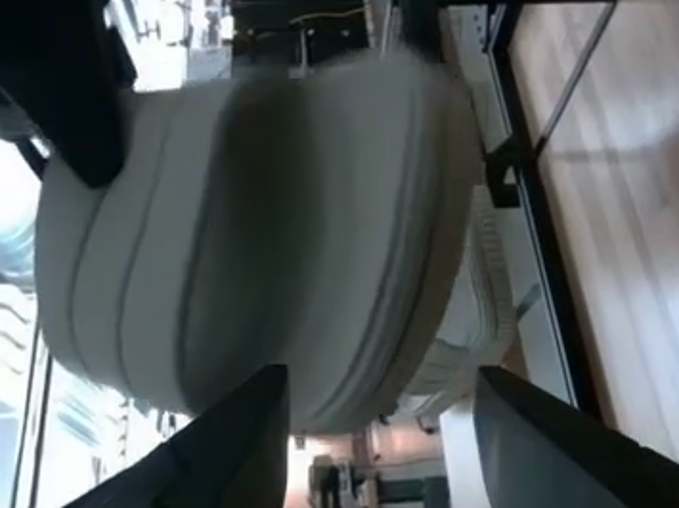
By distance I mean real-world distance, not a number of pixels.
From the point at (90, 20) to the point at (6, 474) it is 2.975 metres.
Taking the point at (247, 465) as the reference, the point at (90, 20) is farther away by 0.087 metres.
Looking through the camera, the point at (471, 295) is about 0.336 metres away.
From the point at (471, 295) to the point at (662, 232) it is 0.209 metres.
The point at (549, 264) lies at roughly 0.637 metres from the camera.
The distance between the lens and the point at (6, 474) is 2.596 metres.
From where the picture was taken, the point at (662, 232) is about 0.457 metres away.
